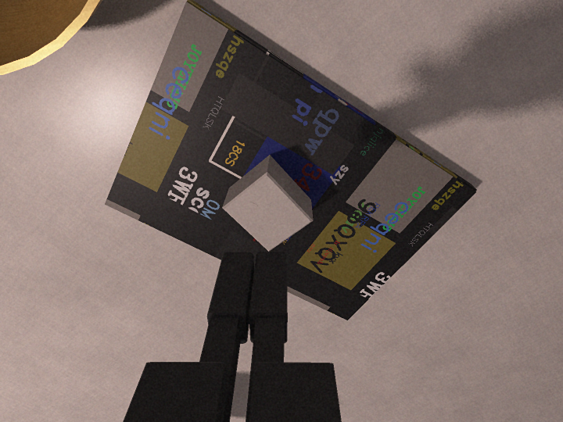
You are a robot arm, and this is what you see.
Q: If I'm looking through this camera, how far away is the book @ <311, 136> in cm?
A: 18.7 centimetres
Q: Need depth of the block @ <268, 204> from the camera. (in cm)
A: 17.9 centimetres
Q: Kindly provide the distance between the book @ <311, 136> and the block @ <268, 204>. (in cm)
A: 4.3 centimetres
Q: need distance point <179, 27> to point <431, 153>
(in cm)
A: 14.7 centimetres
